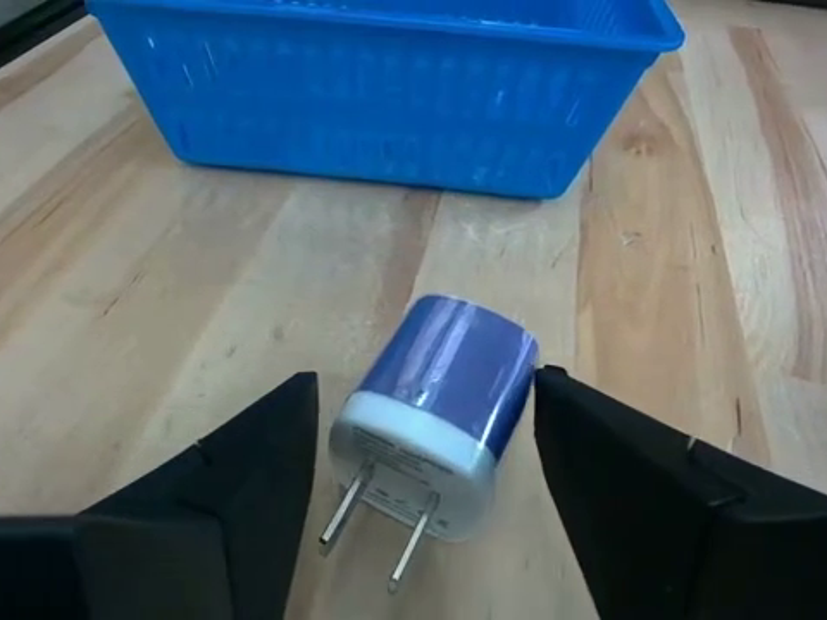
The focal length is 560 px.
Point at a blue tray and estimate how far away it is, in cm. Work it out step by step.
Location: (388, 86)
Edges: (142, 99), (624, 99)
Size in the image = 624 - 142 = 482 px
Actual size: about 13.2 cm
Depth = focal length * actual size / size in the image = 560 * 13.2 / 482 = 15.3 cm
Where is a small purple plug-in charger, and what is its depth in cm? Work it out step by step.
Location: (438, 405)
Edges: (347, 399), (494, 478)
Size in the image = sqrt((494 - 347)^2 + (478 - 399)^2) = 167 px
Actual size: about 2.8 cm
Depth = focal length * actual size / size in the image = 560 * 2.8 / 167 = 9.4 cm
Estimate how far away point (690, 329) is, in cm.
14.7
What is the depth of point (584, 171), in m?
0.19
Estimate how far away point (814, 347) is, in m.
0.14
